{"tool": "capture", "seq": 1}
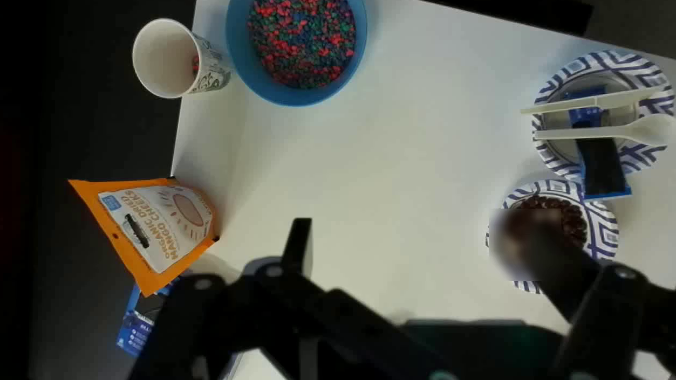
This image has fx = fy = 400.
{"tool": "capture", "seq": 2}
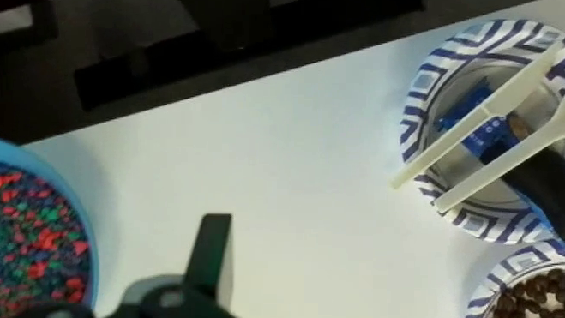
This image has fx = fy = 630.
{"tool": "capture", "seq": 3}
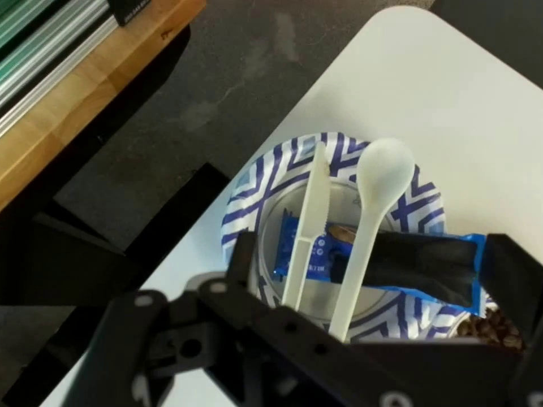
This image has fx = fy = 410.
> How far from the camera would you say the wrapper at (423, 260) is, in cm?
24.7 cm.
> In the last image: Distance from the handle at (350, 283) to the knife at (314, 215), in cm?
4.7 cm.
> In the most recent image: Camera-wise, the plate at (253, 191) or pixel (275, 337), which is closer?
Pixel (275, 337).
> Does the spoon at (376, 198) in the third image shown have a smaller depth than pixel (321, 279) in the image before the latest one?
Yes.
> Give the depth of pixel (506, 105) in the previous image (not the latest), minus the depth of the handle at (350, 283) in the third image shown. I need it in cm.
17.0 cm.
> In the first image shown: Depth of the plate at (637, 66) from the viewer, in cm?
42.9 cm.
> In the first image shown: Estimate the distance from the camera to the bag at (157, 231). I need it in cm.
49.5 cm.
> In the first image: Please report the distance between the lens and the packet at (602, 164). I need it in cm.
44.5 cm.
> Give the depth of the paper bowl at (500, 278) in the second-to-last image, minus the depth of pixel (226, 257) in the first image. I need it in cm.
-20.7 cm.
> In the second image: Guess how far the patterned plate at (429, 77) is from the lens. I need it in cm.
42.3 cm.
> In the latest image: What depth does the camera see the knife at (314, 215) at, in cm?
25.8 cm.
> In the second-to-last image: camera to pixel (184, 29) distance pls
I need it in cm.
121.3 cm.
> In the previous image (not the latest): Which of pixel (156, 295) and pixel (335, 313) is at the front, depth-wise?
Pixel (156, 295).
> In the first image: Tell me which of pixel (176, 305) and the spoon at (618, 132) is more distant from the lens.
The spoon at (618, 132).
